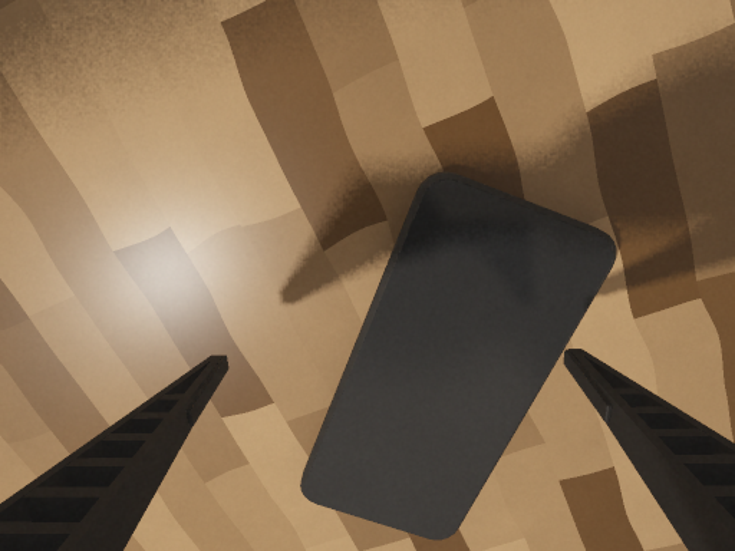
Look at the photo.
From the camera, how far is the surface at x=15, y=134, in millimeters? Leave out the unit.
156
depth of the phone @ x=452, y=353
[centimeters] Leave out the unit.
17.0
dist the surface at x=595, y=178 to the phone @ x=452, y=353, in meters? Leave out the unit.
0.079
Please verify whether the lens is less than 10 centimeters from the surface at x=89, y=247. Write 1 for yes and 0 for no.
0
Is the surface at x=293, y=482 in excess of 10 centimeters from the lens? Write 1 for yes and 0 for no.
1
